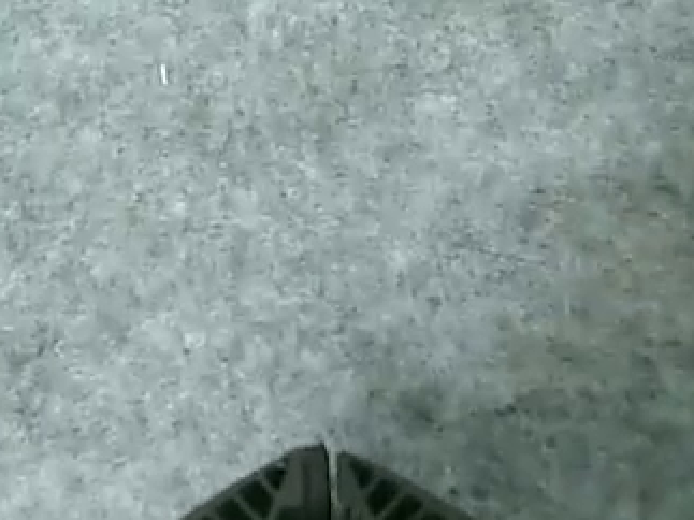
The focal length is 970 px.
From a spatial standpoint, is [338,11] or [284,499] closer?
[284,499]

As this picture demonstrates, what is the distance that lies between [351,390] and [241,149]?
44 mm

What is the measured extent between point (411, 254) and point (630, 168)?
38 millimetres

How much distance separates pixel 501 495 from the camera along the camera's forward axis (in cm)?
15.4

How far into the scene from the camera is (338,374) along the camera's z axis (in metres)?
0.159

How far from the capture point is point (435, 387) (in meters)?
0.157

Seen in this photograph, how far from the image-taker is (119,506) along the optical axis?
0.160 m

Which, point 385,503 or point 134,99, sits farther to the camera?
point 134,99

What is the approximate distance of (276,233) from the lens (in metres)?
0.163

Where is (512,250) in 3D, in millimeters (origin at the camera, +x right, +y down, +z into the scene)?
(27, -2, 159)

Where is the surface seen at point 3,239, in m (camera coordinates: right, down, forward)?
(-0.058, -0.003, 0.168)

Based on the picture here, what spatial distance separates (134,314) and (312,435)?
36 millimetres

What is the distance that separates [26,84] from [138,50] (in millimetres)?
20

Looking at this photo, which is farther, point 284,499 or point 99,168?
point 99,168

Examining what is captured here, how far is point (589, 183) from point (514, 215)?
0.52 inches

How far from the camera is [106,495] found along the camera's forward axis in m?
0.160

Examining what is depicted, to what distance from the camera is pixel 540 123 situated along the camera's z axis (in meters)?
0.162

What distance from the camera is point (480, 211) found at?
160mm

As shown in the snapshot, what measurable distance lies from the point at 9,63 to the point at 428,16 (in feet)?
0.237

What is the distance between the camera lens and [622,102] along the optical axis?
0.161 meters

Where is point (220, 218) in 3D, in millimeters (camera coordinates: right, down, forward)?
(-21, -7, 165)
